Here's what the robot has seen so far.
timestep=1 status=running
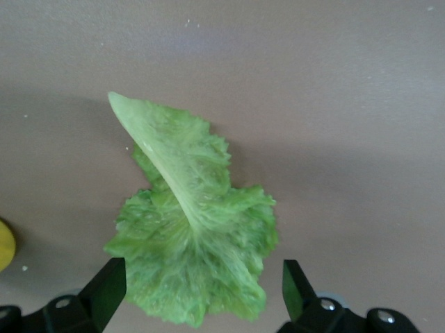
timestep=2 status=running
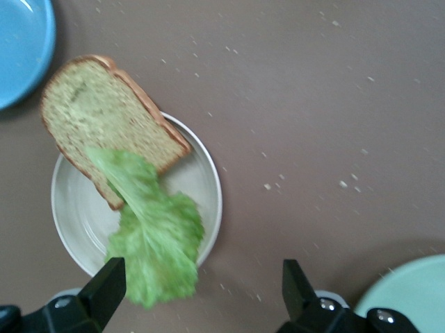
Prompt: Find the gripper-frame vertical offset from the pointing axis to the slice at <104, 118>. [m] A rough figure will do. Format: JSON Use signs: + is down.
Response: {"down_m": -0.10}

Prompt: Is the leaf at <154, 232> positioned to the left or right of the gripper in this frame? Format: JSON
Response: {"answer": "left"}

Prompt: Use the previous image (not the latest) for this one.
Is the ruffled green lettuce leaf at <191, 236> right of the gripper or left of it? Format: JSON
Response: {"answer": "left"}

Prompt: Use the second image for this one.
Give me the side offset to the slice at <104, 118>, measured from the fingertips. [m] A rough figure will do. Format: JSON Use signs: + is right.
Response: {"right_m": -0.11}

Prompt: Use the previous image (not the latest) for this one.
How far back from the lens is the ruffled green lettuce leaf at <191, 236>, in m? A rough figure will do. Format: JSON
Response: {"answer_m": 0.17}

